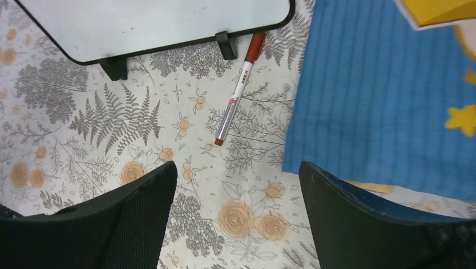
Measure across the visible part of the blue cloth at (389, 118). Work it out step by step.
Physical size ~ 15.8 cm
Edges: (379, 182), (405, 19)
Size in the image = sqrt((405 - 379)**2 + (182 - 19)**2) = 165 px
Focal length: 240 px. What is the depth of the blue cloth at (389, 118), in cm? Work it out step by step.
Distance from the camera = focal length * physical size / size in the image = 240 * 15.8 / 165 = 23.0 cm
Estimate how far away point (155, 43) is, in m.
0.282
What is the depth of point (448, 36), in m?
0.218
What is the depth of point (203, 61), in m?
0.298
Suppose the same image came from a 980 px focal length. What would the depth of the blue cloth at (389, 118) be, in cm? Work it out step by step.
Distance from the camera = focal length * physical size / size in the image = 980 * 15.8 / 165 = 93.8 cm
